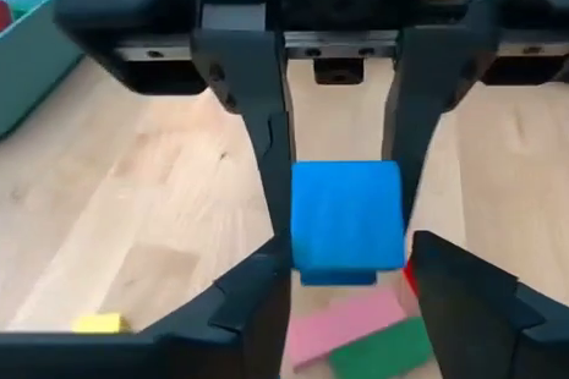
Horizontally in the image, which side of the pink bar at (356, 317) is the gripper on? left
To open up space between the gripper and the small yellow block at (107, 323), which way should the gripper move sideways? right
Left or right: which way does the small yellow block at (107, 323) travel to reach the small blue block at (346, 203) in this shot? right
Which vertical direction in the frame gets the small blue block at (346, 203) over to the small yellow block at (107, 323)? down
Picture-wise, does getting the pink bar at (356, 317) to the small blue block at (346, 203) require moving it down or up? up
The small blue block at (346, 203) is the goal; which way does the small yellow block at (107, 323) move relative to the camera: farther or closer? closer
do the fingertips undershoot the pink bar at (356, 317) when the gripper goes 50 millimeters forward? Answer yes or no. yes
